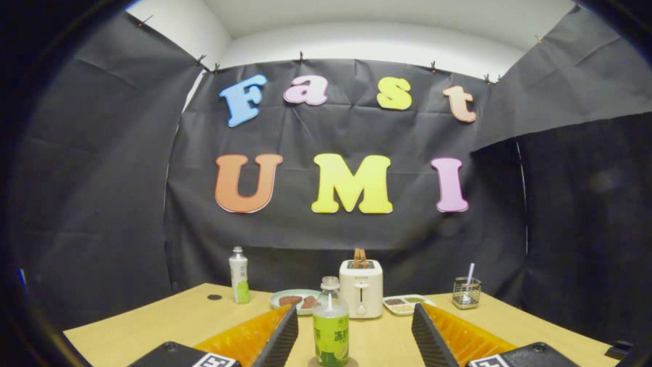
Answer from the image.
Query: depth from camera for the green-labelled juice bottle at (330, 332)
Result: Roughly 28.8 cm
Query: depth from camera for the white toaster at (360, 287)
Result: Roughly 56.2 cm
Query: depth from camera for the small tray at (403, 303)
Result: Roughly 61.6 cm
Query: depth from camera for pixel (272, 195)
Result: Roughly 98.5 cm
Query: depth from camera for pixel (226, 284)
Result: Roughly 86.7 cm
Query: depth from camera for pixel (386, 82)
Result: Roughly 111.5 cm
